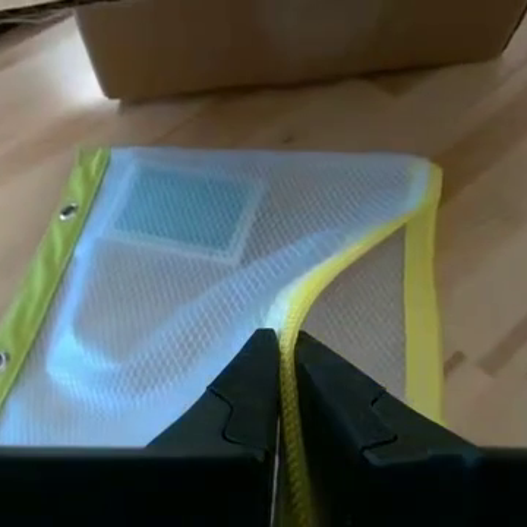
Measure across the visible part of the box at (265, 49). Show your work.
Actual size ≈ 31.1 cm
Edges: (88, 49), (502, 49)
Size in pixels = 502 − 88 = 414 px
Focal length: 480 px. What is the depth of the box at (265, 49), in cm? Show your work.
Depth = focal length × actual size / size in pixels = 480 × 31.1 / 414 = 36.1 cm
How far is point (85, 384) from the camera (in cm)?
26.5
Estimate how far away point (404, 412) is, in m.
0.07
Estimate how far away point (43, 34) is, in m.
0.45
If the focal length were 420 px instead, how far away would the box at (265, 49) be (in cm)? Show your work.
Depth = focal length × actual size / size in pixels = 420 × 31.1 / 414 = 31.6 cm
